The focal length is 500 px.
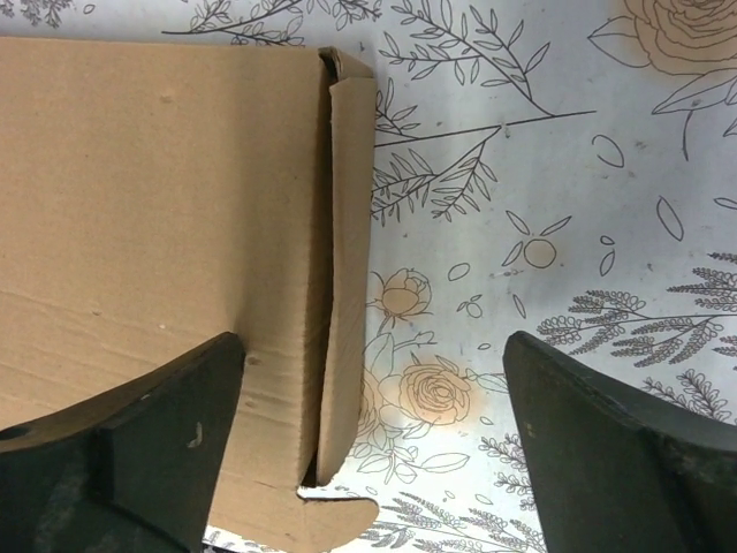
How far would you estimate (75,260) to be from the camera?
17.1 centimetres

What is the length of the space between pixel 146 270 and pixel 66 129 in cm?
5.1

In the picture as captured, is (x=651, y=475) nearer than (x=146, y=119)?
Yes

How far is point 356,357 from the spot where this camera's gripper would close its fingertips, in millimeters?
28

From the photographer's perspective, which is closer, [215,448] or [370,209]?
[215,448]

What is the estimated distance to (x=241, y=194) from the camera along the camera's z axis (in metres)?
0.14

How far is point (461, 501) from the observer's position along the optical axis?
194 millimetres

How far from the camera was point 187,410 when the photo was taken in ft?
0.35

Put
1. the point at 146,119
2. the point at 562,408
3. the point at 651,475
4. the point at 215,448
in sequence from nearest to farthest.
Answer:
the point at 651,475, the point at 562,408, the point at 215,448, the point at 146,119

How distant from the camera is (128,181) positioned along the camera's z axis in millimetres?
155

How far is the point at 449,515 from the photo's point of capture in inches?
7.83

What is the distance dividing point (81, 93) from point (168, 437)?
11.4 centimetres

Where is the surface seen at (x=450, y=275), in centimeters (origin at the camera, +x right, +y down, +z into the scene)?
(2.7, 0.0, 16.2)

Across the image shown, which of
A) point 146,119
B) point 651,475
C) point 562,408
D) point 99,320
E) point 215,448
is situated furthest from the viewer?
point 99,320

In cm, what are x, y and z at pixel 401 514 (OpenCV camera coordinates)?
(1.4, 10.1, 20.9)

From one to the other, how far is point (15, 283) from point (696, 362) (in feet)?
0.76

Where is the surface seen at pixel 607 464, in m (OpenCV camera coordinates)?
(0.041, 0.032, 0.083)

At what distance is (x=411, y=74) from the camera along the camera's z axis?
14.4cm

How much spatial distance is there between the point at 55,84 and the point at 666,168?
17.9cm

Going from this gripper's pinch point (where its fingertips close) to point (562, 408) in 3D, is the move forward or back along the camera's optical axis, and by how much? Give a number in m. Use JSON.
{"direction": "back", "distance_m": 0.045}

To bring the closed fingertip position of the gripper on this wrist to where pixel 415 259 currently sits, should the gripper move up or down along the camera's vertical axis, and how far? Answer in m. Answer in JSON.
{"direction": "up", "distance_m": 0.025}

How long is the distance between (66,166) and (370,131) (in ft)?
0.33

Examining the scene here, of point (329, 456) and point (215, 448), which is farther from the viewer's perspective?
point (329, 456)

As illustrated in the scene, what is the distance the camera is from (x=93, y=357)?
0.18m

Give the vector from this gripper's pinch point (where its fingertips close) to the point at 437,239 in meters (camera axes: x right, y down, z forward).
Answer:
(0.020, -0.032, 0.010)

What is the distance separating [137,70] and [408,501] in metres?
0.18

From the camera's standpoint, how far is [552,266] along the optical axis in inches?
5.84
